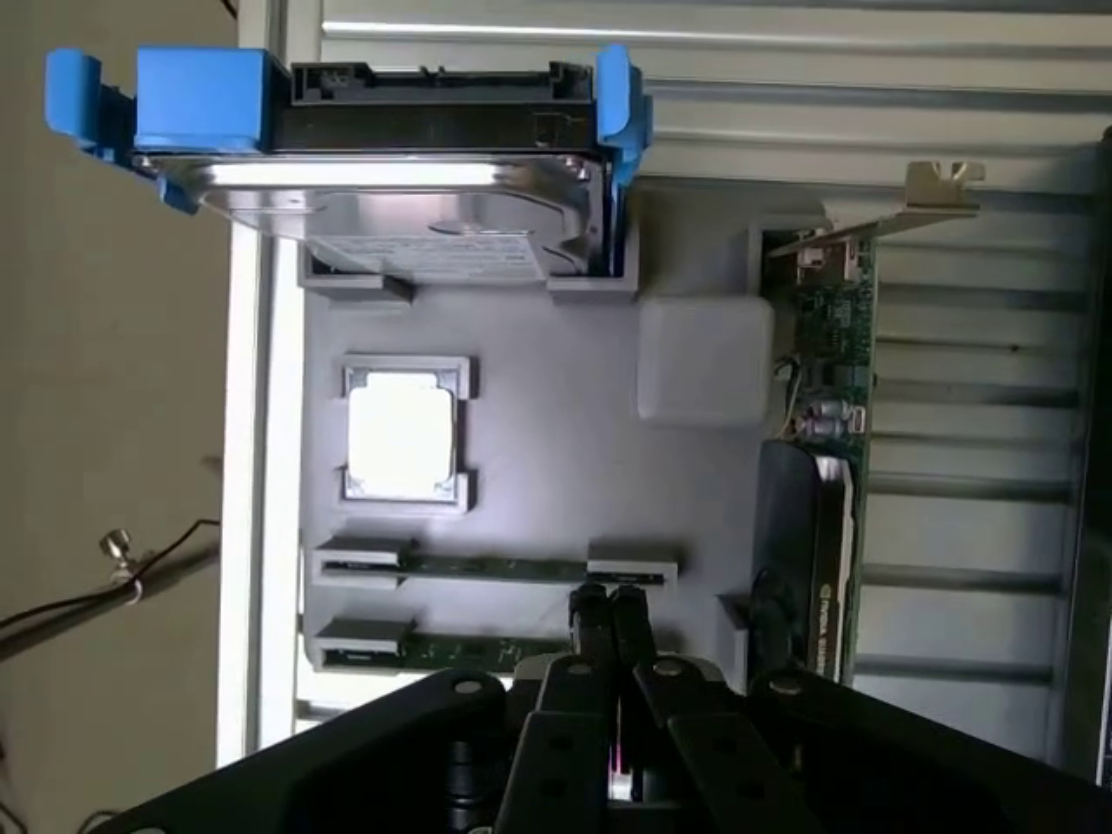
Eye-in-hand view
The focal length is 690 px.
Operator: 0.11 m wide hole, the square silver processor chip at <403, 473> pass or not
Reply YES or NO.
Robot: YES.
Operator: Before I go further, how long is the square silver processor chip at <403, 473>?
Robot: Estimated 0.065 m.
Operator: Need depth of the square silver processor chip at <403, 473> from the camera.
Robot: Close to 0.277 m.
